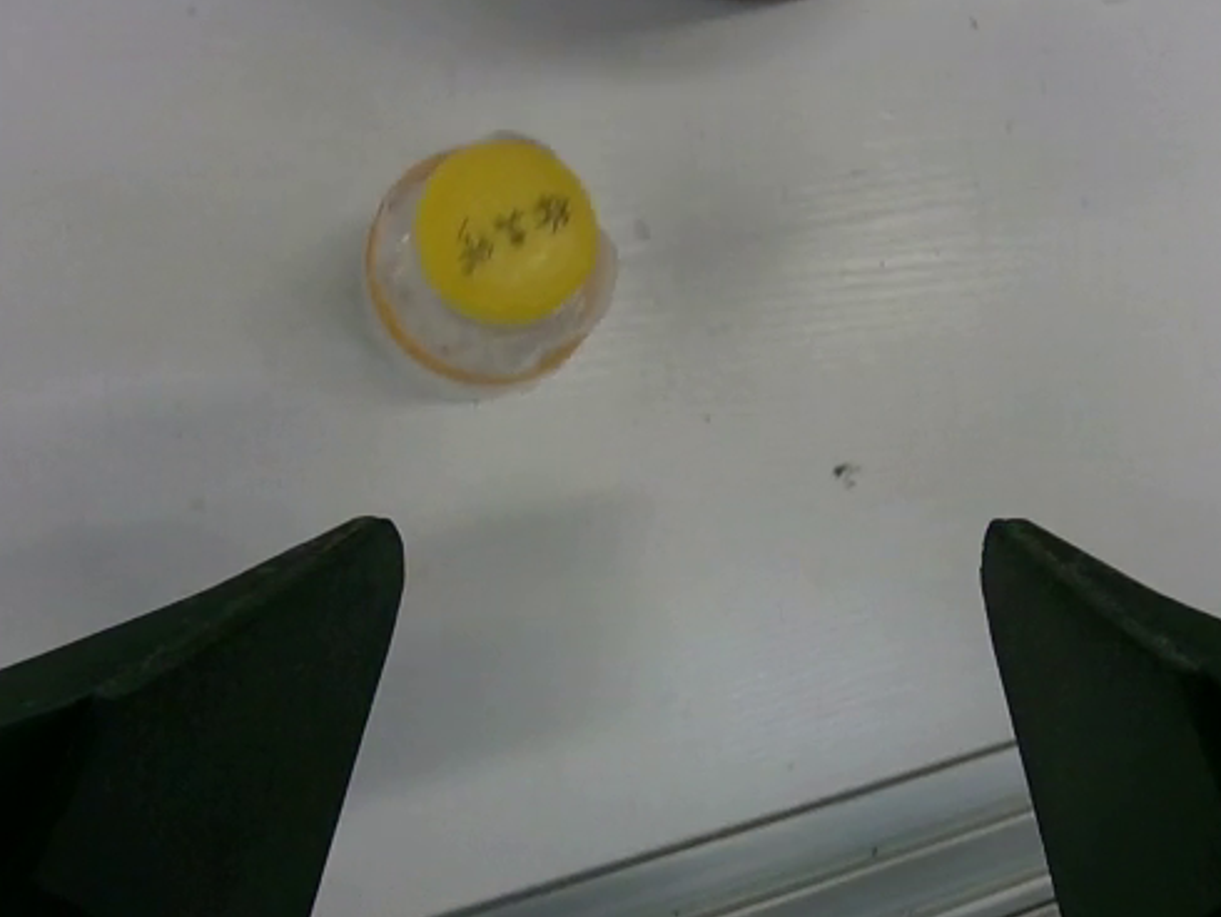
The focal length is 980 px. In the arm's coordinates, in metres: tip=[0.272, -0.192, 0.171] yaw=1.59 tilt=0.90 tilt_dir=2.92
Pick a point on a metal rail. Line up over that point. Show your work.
Metal rail: at (796, 868)
Where the gripper would land: (553, 473)
Error right in the picture ~ 0.086 m
Error up in the picture ~ -0.145 m
Picture right, in the arm's axes = (cos(yaw), sin(yaw)) = (cos(1.59), sin(1.59)) = (-0.019, 1.000)
Picture up, in the arm's axes = (-sin(yaw), cos(yaw)) = (-1.000, -0.019)
Move = error right * picture right + error up * picture up = 0.086 * (-0.019, 1.000) + (-0.145) * (-1.000, -0.019) = (0.143, 0.089) m
Target = tip + move = (0.272, -0.192) + (0.143, 0.089) = (0.415, -0.103) m
Length of the move = sqrt(0.143**2 + 0.089**2) = 0.168 m
Lined up before the move (within 0.02 m)? 0.168 >= 0.02, so no
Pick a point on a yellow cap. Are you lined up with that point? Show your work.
Yellow cap: at (492, 257)
Where the gripper would land: (553, 473)
Error right in the picture ~ -0.027 m
Error up in the picture ~ 0.047 m
Picture right, in the arm's axes = (cos(yaw), sin(yaw)) = (cos(1.59), sin(1.59)) = (-0.019, 1.000)
Picture up, in the arm's axes = (-sin(yaw), cos(yaw)) = (-1.000, -0.019)
Move = error right * picture right + error up * picture up = -0.027 * (-0.019, 1.000) + 0.047 * (-1.000, -0.019) = (-0.046, -0.028) m
Target = tip + move = (0.272, -0.192) + (-0.046, -0.028) = (0.226, -0.220) m
Length of the move = sqrt((-0.046)**2 + (-0.028)**2) = 0.054 m
Lined up (within 0.02 m)? 0.054 >= 0.02, so no
